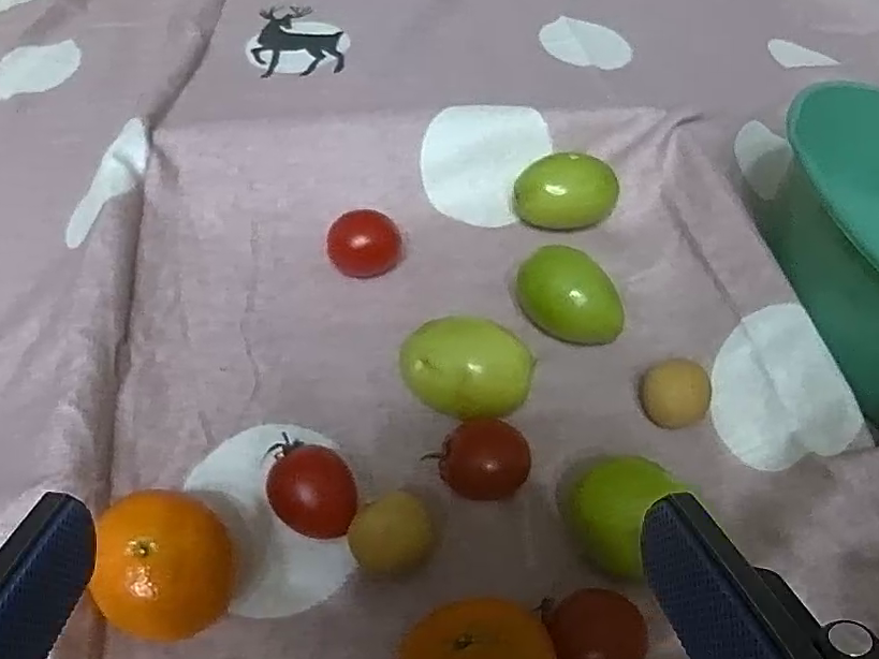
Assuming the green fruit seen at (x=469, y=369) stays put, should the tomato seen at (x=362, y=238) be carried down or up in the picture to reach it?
down
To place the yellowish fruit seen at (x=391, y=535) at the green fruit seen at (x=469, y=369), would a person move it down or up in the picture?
up
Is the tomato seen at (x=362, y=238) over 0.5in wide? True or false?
true
